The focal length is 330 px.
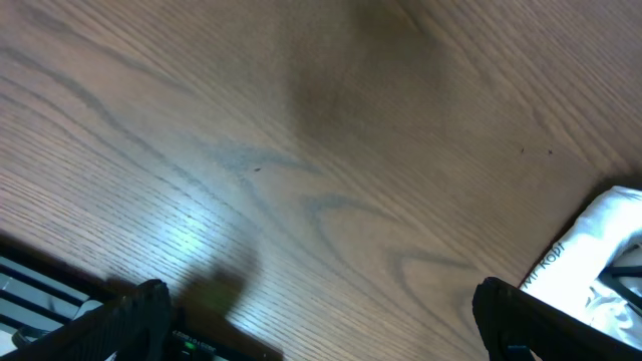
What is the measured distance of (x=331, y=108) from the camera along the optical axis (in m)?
0.34

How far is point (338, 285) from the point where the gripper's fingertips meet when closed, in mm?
273

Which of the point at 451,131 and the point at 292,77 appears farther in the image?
the point at 451,131

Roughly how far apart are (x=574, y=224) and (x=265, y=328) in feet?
1.27

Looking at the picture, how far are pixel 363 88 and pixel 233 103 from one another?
0.436ft

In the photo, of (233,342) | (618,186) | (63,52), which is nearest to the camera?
(63,52)

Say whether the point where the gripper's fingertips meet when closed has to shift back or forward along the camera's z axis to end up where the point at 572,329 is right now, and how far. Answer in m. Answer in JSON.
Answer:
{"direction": "back", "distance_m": 0.032}

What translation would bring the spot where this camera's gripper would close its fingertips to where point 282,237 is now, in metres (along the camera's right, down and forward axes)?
(-0.041, 0.025, 0.245)

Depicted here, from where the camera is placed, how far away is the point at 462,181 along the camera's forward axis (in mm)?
367

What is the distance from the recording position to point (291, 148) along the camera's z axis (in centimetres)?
33.2

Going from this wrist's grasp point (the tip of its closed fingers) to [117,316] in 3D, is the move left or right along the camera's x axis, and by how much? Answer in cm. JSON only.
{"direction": "left", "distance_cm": 4.5}

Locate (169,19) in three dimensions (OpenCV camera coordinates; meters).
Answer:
(-0.144, -0.151, 0.302)

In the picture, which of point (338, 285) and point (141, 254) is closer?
point (141, 254)

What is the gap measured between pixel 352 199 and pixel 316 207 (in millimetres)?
40

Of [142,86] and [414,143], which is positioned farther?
[414,143]

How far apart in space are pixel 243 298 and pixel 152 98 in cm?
21.8

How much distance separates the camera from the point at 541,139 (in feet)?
1.24

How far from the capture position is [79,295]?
0.29m

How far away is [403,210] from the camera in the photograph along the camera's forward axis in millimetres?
359

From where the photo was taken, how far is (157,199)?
0.32 m

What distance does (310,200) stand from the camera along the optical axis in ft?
1.12

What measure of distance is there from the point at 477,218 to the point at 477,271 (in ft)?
0.21

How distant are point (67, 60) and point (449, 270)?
0.44 metres

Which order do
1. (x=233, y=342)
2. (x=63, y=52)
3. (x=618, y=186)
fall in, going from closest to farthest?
(x=63, y=52), (x=233, y=342), (x=618, y=186)

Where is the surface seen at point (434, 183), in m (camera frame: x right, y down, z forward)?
(0.124, 0.002, 0.362)

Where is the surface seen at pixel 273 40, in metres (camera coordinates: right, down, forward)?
(-0.049, -0.138, 0.319)

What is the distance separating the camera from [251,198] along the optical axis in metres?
0.33
